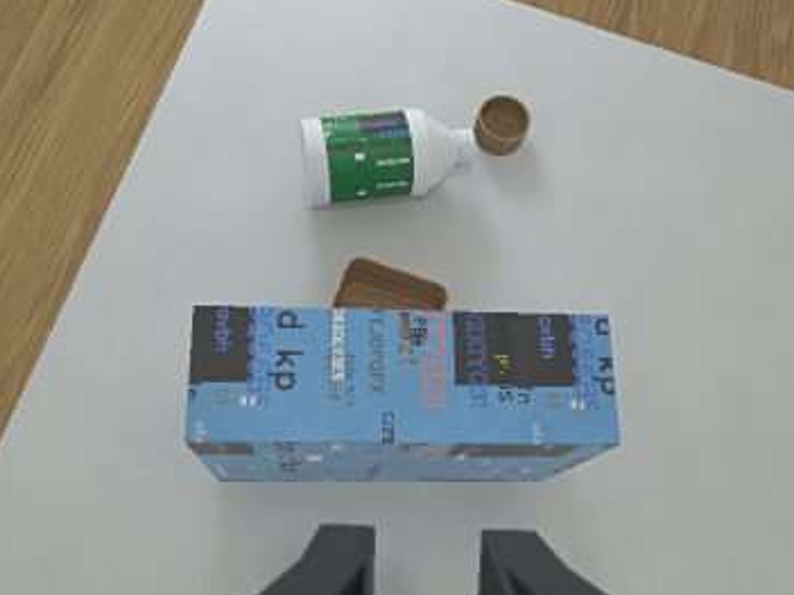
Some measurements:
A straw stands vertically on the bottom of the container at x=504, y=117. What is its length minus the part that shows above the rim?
~1.9 cm.
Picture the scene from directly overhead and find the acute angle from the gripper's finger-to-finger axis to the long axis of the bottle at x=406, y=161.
~11 degrees.
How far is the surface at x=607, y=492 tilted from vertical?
~90 degrees.
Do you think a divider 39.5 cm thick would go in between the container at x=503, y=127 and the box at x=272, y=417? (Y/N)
N.
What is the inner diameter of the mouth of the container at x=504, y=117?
~4.1 cm.
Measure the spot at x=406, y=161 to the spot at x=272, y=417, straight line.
~26.5 cm.
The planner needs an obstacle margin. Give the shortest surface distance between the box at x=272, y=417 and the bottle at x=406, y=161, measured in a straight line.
~13.8 cm.
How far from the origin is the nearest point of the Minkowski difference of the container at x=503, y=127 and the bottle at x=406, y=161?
~1.9 cm.
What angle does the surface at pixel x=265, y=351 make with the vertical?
~90 degrees.
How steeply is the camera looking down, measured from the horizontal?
~68 degrees.
